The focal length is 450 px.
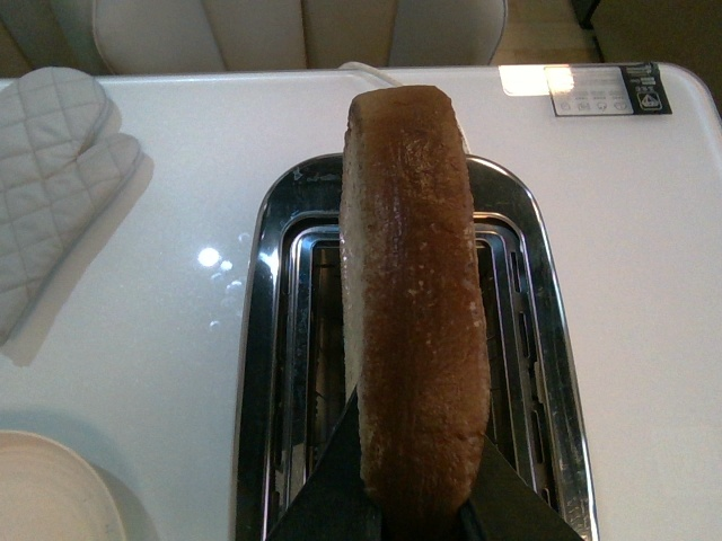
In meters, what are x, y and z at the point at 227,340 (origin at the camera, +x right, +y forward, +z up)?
(-0.120, 0.403, -0.059)

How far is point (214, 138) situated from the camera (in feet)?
1.60

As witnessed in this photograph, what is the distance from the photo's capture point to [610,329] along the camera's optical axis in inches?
16.37

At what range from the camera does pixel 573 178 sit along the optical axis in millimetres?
478

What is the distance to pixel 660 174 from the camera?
1.581ft

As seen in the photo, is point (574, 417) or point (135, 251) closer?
point (574, 417)

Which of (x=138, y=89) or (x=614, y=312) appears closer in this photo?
(x=614, y=312)

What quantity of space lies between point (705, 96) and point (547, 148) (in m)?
0.21

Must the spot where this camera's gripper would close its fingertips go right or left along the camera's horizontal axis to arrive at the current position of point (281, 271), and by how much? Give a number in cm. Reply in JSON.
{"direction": "left", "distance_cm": 4.7}

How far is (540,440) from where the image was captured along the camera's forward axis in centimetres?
19.5

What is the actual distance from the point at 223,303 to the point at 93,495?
17.9 cm

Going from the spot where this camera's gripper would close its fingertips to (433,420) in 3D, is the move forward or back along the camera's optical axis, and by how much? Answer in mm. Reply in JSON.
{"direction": "back", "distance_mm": 38}

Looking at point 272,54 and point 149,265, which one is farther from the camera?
point 272,54

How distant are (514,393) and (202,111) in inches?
17.96

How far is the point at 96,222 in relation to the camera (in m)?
0.44

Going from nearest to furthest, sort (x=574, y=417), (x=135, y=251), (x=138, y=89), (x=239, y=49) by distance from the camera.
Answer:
(x=574, y=417) → (x=135, y=251) → (x=138, y=89) → (x=239, y=49)

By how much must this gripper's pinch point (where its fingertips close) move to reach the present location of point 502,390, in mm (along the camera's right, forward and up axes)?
(58, 108, -31)

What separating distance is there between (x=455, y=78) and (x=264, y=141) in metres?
0.23

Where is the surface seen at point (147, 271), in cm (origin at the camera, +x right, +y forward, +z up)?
(-20.4, 42.7, 0.4)

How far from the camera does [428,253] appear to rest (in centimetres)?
6.8

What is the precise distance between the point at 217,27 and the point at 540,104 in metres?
0.43

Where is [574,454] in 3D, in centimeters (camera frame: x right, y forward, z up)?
(9.2, 19.1, -7.7)

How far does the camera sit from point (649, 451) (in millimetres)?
375

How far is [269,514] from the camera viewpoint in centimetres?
18.0

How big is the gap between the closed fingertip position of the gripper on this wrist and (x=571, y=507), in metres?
0.14

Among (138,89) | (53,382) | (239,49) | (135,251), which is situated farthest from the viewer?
(239,49)

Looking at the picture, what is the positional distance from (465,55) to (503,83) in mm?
95
